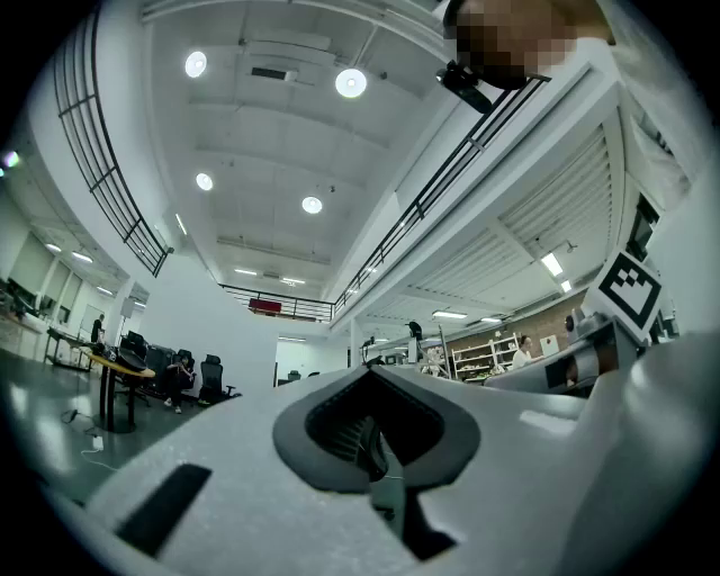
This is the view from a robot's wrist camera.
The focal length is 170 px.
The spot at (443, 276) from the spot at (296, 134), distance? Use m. 4.88 m
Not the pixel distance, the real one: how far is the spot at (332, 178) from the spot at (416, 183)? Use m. 2.69 m
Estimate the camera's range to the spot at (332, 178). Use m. 4.46 m
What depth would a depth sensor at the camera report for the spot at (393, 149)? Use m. 3.52 m
